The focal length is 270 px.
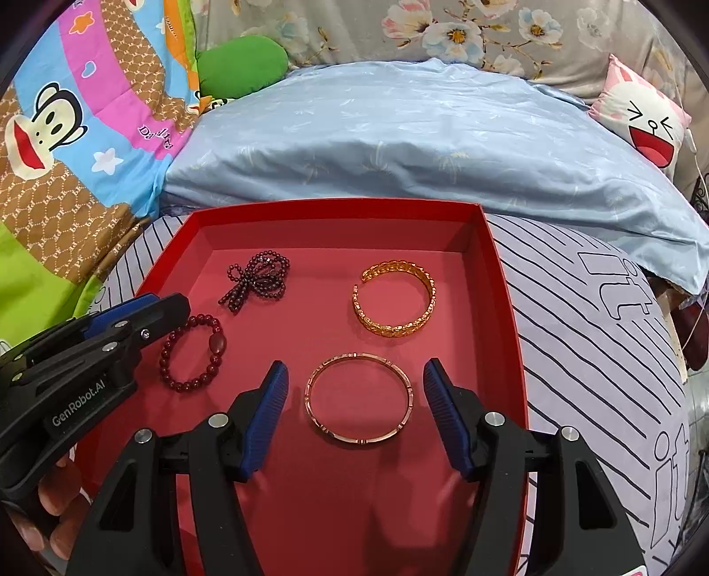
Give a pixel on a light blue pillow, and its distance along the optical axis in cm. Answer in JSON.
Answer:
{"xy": [421, 142], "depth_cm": 27.7}

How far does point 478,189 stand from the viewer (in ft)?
0.96

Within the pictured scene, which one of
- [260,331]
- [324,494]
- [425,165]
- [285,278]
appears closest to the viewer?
[324,494]

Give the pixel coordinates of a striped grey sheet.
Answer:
(598, 332)

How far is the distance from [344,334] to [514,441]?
127 millimetres

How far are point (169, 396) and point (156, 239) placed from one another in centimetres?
22.8

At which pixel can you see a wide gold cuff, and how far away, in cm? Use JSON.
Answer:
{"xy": [395, 301], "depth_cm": 18.6}

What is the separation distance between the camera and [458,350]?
6.26 inches

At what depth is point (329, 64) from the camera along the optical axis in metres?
0.75

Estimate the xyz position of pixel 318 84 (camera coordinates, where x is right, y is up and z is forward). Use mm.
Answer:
(-101, 575, 571)

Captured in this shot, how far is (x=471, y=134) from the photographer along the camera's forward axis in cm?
29.0

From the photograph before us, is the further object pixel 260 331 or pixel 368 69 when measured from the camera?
pixel 368 69

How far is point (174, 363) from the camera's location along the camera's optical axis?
17.1cm

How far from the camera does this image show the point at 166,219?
30.8cm

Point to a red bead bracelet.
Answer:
[195,350]

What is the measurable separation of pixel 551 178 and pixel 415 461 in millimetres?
345

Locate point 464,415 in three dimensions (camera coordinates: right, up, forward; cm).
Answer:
(3.5, -3.8, 7.7)

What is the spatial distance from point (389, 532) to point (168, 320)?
0.521ft

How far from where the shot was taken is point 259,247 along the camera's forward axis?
23.1 centimetres

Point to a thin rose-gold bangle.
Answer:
(359, 399)

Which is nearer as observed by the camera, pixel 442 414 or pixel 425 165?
pixel 442 414

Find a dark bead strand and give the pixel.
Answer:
(257, 279)

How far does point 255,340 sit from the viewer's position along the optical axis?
0.18 meters
